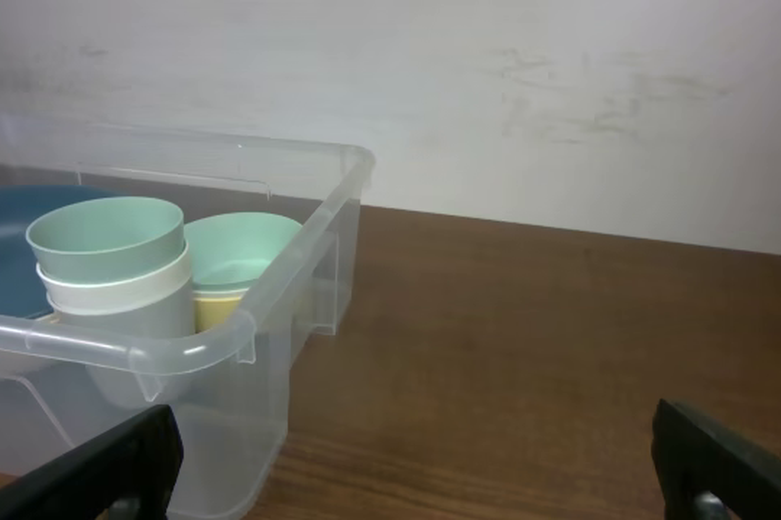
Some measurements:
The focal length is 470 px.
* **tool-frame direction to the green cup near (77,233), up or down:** down
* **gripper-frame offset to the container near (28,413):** left: 17.4 cm, down: 8.3 cm, forward: 9.2 cm
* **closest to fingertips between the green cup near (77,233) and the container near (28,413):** the container
